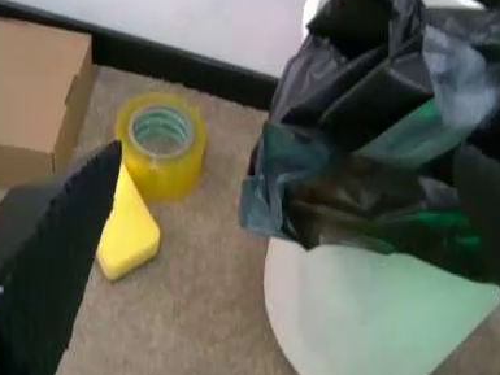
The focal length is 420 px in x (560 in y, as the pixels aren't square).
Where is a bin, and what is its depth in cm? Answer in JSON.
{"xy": [370, 323], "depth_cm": 36.4}
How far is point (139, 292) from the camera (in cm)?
47.9
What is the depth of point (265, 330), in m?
0.48
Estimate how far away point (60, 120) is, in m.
0.52
